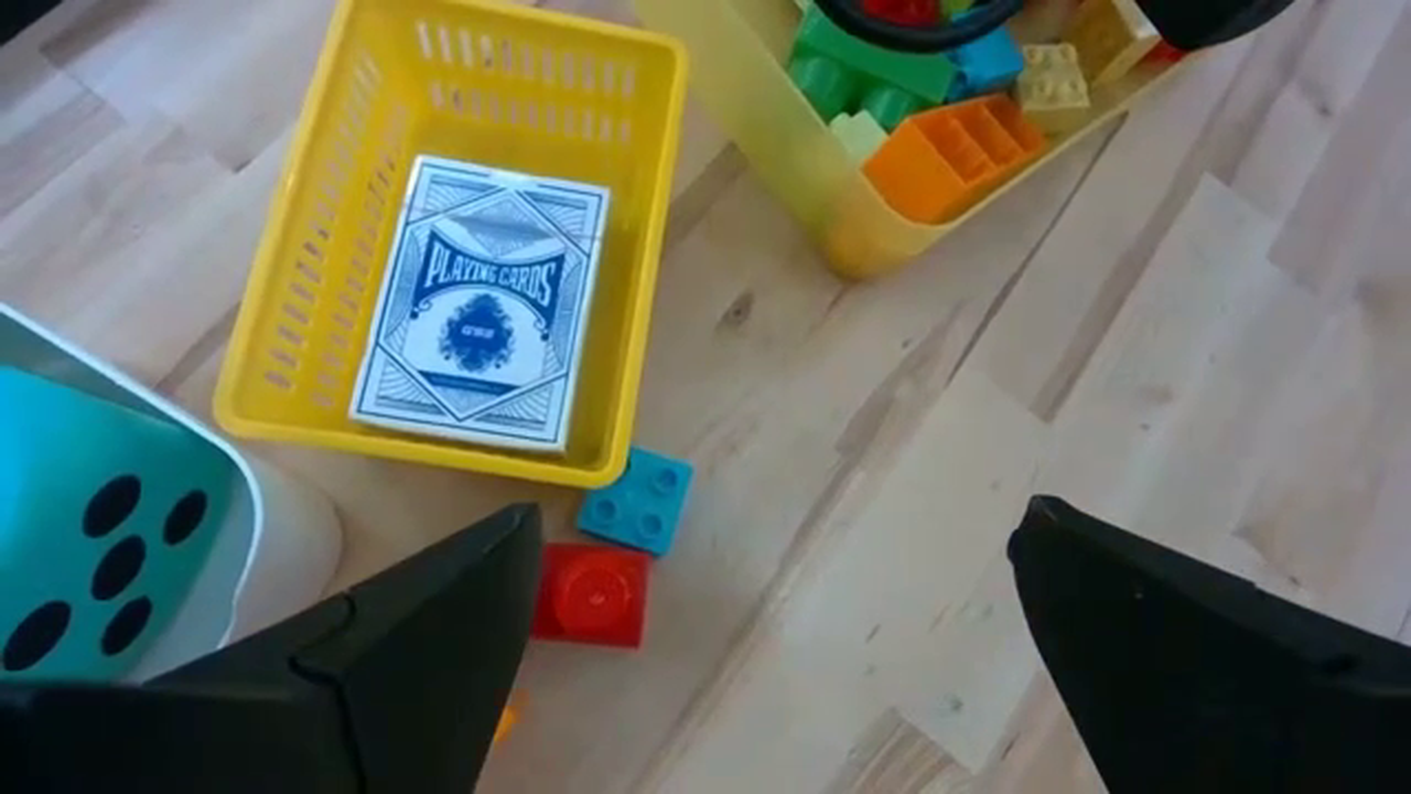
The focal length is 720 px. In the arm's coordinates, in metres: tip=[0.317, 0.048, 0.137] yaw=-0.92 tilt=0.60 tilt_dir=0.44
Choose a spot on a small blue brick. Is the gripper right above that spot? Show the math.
Small blue brick: pixel (993, 69)
Spot straight below the gripper: (682, 554)
Offset right in the picture ≈ 0.119 m
Offset up in the picture ≈ 0.187 m
Picture right, in the arm's axes = (cos(yaw), sin(yaw)) = (cos(-0.92), sin(-0.92)) = (0.606, -0.796)
Picture up, in the arm's axes = (-sin(yaw), cos(yaw)) = (0.796, 0.606)
Move = offset right × picture right + offset up × picture up = 0.119 × (0.606, -0.796) + 0.187 × (0.796, 0.606) = (0.221, 0.019) m
Goal = tip + move = (0.317, 0.048) + (0.221, 0.019) = (0.538, 0.067) m
Distance to move = √(0.221² + 0.019²) = 0.222 m
Lined up (within 0.02 m)? 0.222 ≥ 0.02, so no
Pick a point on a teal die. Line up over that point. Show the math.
Teal die: pixel (115, 481)
Spot straight below the gripper: (682, 554)
Offset right in the picture ≈ -0.148 m
Offset up in the picture ≈ 0.015 m
Picture right, in the arm's axes = (cos(yaw), sin(yaw)) = (cos(-0.92), sin(-0.92)) = (0.606, -0.796)
Picture up, in the arm's axes = (-sin(yaw), cos(yaw)) = (0.796, 0.606)
Move = offset right × picture right + offset up × picture up = -0.148 × (0.606, -0.796) + 0.015 × (0.796, 0.606) = (-0.078, 0.127) m
Goal = tip + move = (0.317, 0.048) + (-0.078, 0.127) = (0.239, 0.175) m
Distance to move = √((-0.078)² + 0.127²) = 0.149 m
Lined up already (within 0.02 m)? 0.149 ≥ 0.02, so no
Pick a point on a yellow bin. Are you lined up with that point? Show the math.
Yellow bin: pixel (497, 84)
Spot straight below the gripper: (682, 554)
Offset right in the picture ≈ -0.071 m
Offset up in the picture ≈ 0.166 m
Picture right, in the arm's axes = (cos(yaw), sin(yaw)) = (cos(-0.92), sin(-0.92)) = (0.606, -0.796)
Picture up, in the arm's axes = (-sin(yaw), cos(yaw)) = (0.796, 0.606)
Move = offset right × picture right + offset up × picture up = -0.071 × (0.606, -0.796) + 0.166 × (0.796, 0.606) = (0.089, 0.157) m
Goal = tip + move = (0.317, 0.048) + (0.089, 0.157) = (0.406, 0.205) m
Distance to move = √(0.089² + 0.157²) = 0.180 m
Lined up (within 0.02 m)? 0.180 ≥ 0.02, so no
